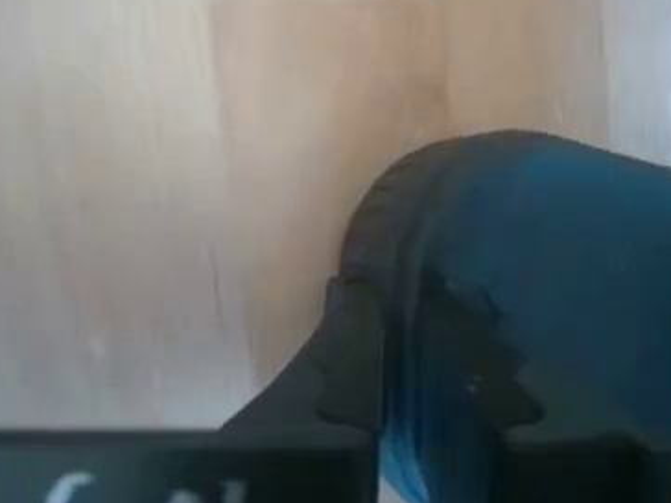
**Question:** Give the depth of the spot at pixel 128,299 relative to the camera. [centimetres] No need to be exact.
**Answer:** Roughly 10 centimetres.

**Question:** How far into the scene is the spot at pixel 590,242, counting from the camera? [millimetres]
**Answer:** The camera is 132 millimetres from the spot at pixel 590,242.

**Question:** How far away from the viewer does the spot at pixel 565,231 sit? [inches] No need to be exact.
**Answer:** Estimated at 5 inches.

